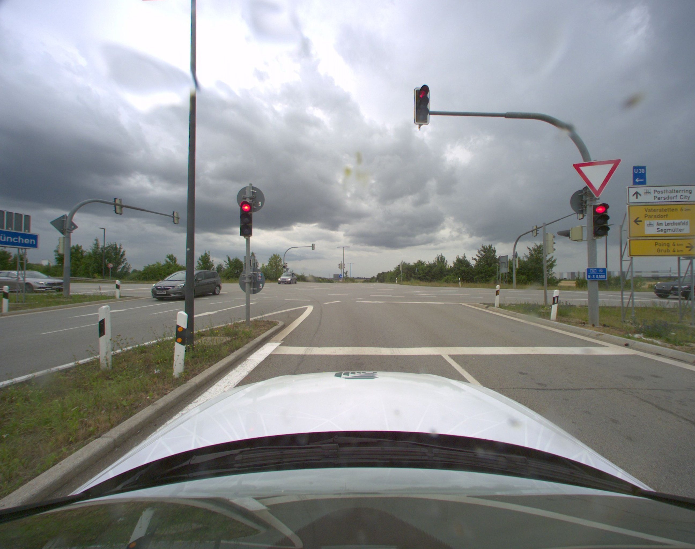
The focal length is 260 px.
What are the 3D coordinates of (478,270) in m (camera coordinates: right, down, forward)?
(19.99, -0.37, 41.24)

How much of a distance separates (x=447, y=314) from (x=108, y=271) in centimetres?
4938

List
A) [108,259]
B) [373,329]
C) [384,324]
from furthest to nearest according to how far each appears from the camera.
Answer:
[108,259], [384,324], [373,329]

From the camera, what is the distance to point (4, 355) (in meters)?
5.01

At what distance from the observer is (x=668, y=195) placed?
27.7 feet

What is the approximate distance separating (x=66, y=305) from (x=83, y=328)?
655 cm

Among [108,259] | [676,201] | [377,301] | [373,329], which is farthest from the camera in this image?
[108,259]

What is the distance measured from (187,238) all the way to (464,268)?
145ft

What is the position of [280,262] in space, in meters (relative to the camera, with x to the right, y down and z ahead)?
(-14.03, -1.93, 50.58)

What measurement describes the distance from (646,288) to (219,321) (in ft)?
128

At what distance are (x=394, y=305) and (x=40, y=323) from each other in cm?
1252

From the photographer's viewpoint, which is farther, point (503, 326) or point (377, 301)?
point (377, 301)

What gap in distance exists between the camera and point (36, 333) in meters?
6.92

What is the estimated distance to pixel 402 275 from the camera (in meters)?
48.4

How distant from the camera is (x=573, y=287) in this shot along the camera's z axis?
2868 cm

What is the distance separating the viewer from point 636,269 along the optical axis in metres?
6.95

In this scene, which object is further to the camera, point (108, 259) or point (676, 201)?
point (108, 259)

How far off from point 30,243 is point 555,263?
47.1 metres

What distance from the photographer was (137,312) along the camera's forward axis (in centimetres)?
1032

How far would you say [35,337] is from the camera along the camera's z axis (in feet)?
20.8

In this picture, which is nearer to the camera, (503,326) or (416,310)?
(503,326)

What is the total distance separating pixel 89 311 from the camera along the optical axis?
34.4 ft

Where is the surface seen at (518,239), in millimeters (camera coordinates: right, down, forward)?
(17713, -3564, 27783)
